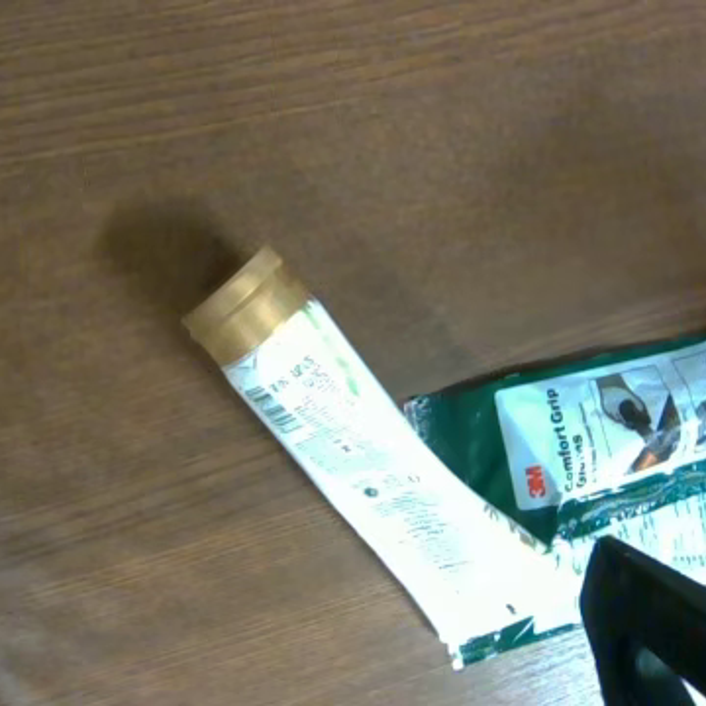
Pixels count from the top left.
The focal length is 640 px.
The distance separating the barcode at (x=281, y=420) from the fingertips is 158 mm.
The lateral move that lines the hand up with the small crinkly green packet is 216 mm to the right.
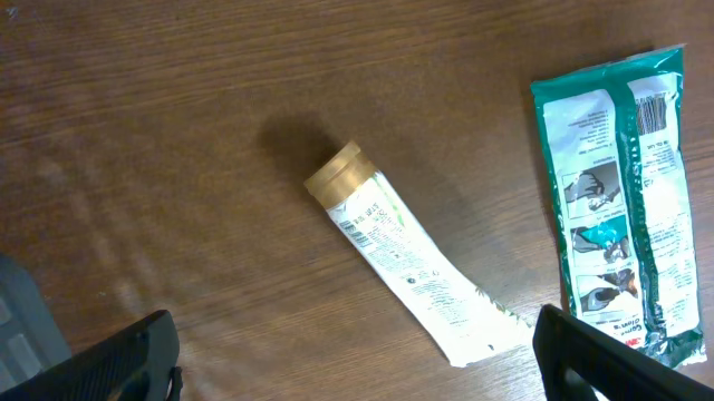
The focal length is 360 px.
The distance separating the gold cap from the fingertips is 153 mm.
The lateral move that lines the hand up with the barcode at (x=653, y=104) is 254 mm to the right.
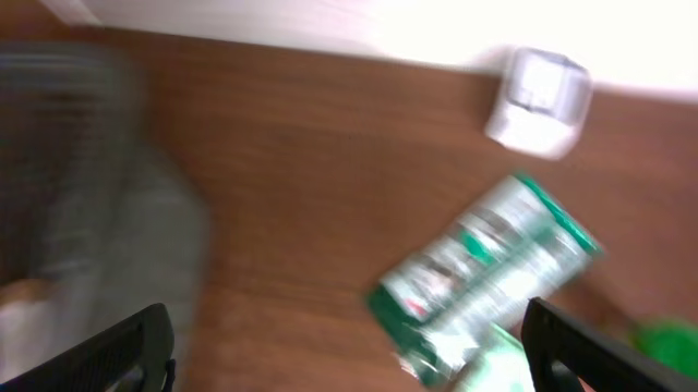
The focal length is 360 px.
The distance separating the green packet at (x=515, y=248) from the fingertips is 427 mm.
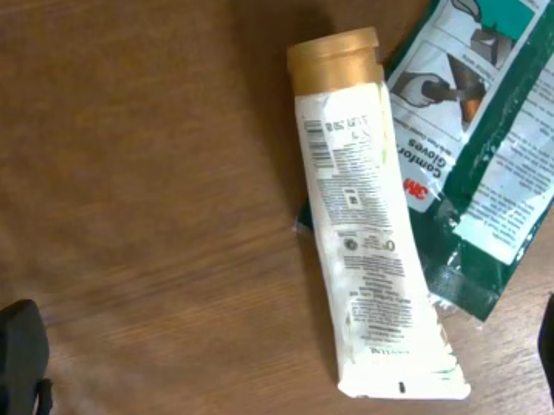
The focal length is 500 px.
The distance separating the gold cap from the fingertips is 164 mm.
